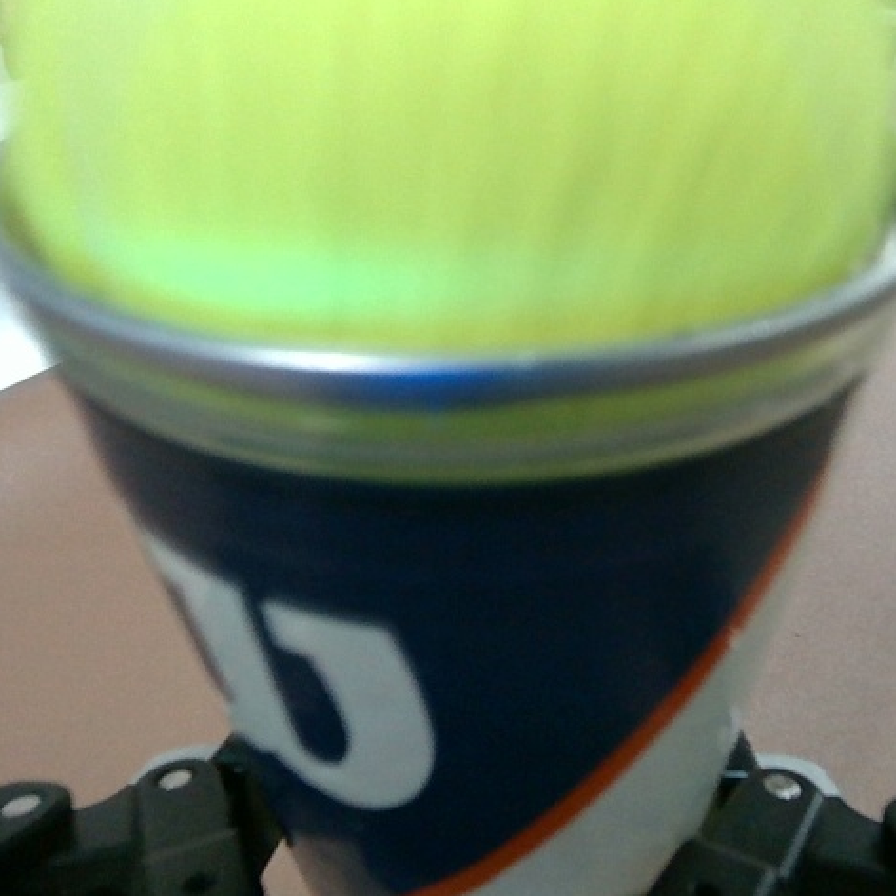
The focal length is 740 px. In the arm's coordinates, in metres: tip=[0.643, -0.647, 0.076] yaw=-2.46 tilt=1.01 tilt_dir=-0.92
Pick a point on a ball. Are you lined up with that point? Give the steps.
Ball: at (449, 158)
Going straight down, the gripper lands at: (503, 875)
Gap right in the picture ≈ -0.001 m
Gap up in the picture ≈ -0.027 m (measured parallel to the ground, though from here the point appears above the landing spot)
Picture right, in the arm's axes = (cos(yaw), sin(yaw)) = (cos(-2.46), sin(-2.46)) = (-0.777, -0.630)
Picture up, in the arm's axes = (-sin(yaw), cos(yaw)) = (0.630, -0.777)
Move = gap right * picture right + gap up * picture up = -0.001 * (-0.777, -0.630) + (-0.027) * (0.630, -0.777) = (-0.016, 0.022) m
New position = tip + move = (0.643, -0.647) + (-0.016, 0.022) = (0.627, -0.625) m
Length of the move = sqrt((-0.016)^2 + 0.022^2) = 0.027 m
Lined up (within 0.02 m)? 0.027 >= 0.02, so no
